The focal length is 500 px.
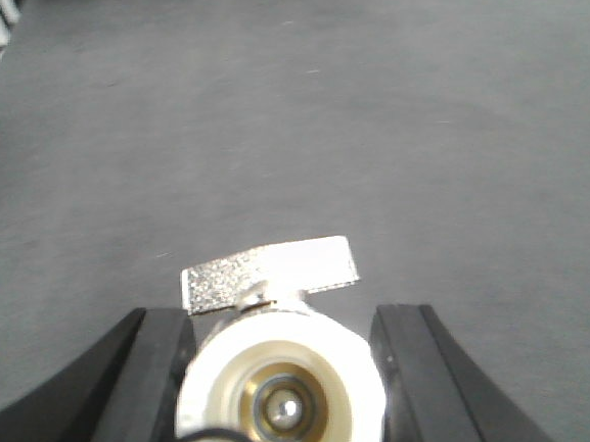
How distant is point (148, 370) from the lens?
0.096m

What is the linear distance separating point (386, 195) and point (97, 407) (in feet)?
1.462

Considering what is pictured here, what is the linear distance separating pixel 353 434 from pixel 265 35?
2.194ft

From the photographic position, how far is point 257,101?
2.004 feet

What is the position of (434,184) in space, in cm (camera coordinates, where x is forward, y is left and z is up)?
(51.6, -14.0, 3.7)

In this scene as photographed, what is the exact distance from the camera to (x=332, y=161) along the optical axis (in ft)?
1.777

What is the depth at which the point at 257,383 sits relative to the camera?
0.374 ft

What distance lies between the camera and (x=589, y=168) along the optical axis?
1.696ft

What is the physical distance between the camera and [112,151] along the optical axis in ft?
1.864

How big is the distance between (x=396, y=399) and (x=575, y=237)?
0.439 metres

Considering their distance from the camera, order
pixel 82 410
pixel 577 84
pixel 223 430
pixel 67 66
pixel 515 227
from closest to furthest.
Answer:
pixel 82 410 → pixel 223 430 → pixel 515 227 → pixel 577 84 → pixel 67 66

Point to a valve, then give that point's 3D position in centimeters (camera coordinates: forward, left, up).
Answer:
(279, 390), at (11.7, 0.4, -3.8)

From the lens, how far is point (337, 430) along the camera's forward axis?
106mm

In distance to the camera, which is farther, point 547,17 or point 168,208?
point 547,17

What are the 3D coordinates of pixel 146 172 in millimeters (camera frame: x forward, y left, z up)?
(545, 162, 54)

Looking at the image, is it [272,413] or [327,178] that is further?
[327,178]

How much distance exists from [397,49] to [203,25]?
0.280m

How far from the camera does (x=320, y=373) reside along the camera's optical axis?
0.111m
